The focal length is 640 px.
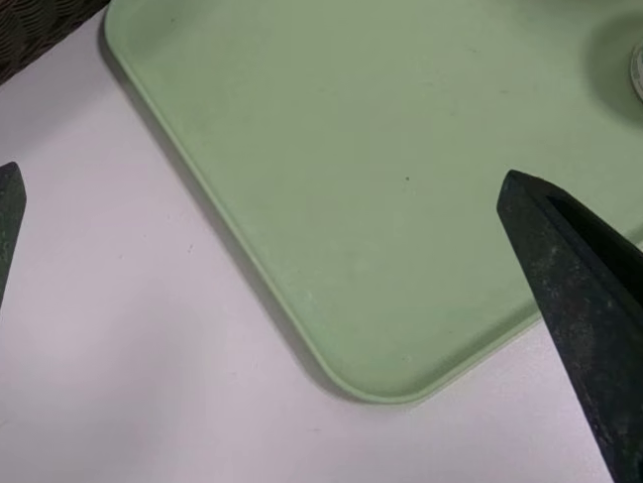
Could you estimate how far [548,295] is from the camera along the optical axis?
0.116 metres

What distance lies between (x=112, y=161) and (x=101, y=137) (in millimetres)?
16

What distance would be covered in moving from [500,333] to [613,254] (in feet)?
0.698

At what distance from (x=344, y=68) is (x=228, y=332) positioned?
152mm

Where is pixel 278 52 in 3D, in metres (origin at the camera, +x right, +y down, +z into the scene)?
(-0.024, -0.104, 0.346)

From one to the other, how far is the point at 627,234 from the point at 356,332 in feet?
0.440

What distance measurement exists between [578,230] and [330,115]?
0.237m

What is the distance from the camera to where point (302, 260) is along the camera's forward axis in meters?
0.317

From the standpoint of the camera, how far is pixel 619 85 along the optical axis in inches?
13.51

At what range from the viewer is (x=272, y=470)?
295 millimetres

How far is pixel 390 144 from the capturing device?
13.13 inches

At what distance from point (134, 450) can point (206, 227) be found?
113mm

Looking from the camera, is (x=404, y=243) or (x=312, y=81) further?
(x=312, y=81)

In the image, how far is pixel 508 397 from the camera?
30.6cm

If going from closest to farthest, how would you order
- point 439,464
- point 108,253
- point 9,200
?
point 9,200 → point 439,464 → point 108,253

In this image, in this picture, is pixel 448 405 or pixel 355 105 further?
pixel 355 105

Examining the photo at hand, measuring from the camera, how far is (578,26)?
35.1cm

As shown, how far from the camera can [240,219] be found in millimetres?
322

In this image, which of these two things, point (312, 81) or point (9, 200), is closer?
point (9, 200)

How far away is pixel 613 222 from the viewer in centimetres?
32.6

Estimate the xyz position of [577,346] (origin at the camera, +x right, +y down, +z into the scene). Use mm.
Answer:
(39, 16, 108)

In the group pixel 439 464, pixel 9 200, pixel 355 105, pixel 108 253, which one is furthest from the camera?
pixel 355 105

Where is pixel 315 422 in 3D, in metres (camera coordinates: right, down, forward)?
(-0.004, 0.082, 0.301)
